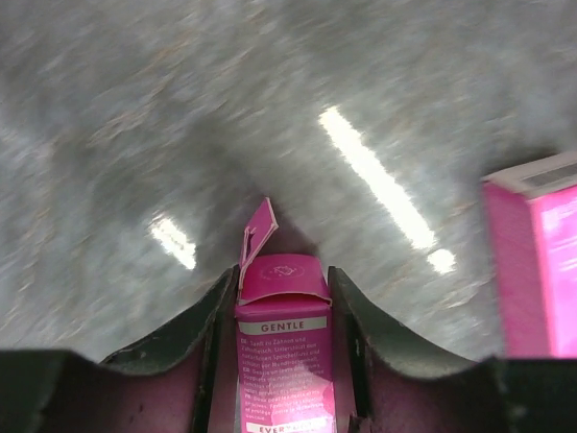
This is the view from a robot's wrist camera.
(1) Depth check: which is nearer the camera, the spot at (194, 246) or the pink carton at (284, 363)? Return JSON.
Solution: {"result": "pink carton at (284, 363)"}
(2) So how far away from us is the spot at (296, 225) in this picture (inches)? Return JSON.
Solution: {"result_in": 6.1}
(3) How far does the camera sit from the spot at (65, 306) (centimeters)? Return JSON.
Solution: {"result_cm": 15.4}
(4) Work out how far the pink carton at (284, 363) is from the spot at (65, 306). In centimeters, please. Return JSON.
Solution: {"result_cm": 9.1}
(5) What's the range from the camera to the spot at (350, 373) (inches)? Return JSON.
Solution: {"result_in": 3.6}
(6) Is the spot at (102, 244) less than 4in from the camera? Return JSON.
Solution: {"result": false}
